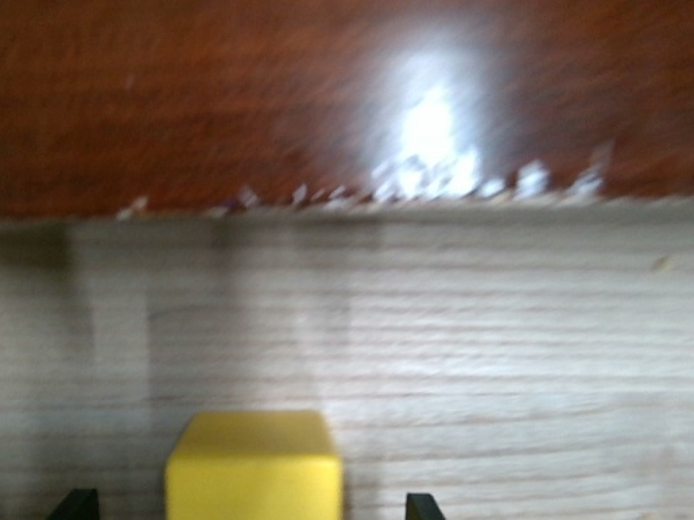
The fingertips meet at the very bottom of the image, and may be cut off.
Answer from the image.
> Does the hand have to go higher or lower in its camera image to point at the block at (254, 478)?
up
